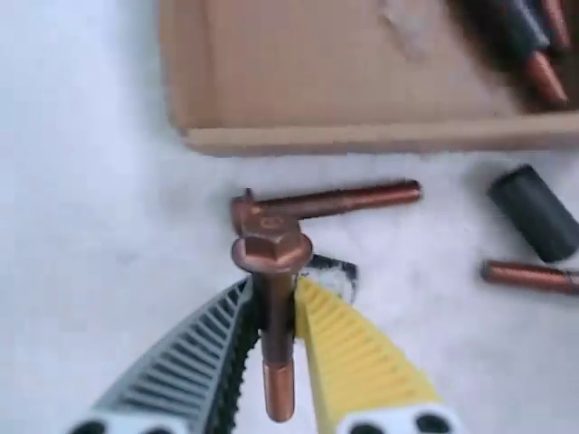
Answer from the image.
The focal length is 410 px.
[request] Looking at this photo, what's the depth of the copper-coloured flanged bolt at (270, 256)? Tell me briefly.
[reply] Roughly 0.104 m.
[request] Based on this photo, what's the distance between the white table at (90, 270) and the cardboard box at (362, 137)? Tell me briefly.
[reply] About 0.127 m, straight-line.
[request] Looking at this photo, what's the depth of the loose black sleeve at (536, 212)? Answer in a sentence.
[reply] It's about 0.157 m away.
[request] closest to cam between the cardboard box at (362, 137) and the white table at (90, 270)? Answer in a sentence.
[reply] It looks like the cardboard box is nearer.
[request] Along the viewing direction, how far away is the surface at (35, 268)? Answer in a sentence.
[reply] The camera is 0.177 m from the surface at (35, 268).
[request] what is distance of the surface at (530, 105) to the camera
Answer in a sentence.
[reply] It's roughly 0.173 m from the lens.
